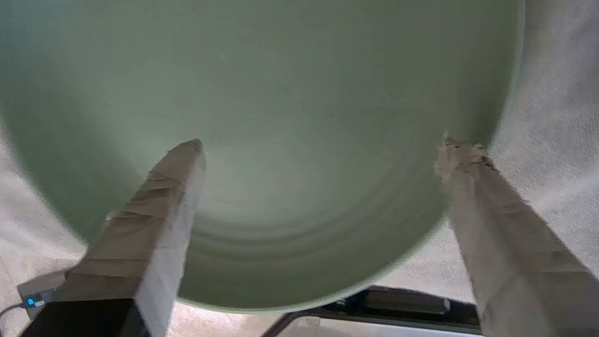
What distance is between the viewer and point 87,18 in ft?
0.557

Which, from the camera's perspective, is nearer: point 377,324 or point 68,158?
point 68,158

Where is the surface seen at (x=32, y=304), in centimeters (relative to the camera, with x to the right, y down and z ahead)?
(-72.3, 36.6, 103.2)

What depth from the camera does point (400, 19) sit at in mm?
146

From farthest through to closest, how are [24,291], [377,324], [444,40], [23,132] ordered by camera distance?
[24,291], [377,324], [23,132], [444,40]

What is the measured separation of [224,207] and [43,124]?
0.088m

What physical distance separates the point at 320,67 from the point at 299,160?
4.1 cm

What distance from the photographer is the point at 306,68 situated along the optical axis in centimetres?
16.4

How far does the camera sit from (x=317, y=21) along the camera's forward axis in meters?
0.157

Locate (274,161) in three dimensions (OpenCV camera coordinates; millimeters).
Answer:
(-11, -3, 177)

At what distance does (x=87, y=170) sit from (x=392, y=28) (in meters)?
0.146

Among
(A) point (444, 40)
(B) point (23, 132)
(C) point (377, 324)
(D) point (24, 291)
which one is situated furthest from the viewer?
(D) point (24, 291)

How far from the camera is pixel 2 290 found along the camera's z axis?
1.136 metres

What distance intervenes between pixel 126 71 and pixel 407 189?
5.27 inches

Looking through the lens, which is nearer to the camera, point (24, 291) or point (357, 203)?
point (357, 203)

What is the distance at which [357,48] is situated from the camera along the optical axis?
15.6cm

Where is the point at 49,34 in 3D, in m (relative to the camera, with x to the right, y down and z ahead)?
(-0.108, -0.058, 0.167)

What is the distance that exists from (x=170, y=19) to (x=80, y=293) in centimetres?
13.2

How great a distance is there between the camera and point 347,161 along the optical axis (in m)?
0.168

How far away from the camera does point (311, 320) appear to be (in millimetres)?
463

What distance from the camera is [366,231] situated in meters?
0.159

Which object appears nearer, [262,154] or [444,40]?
[444,40]

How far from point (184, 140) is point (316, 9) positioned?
0.272ft
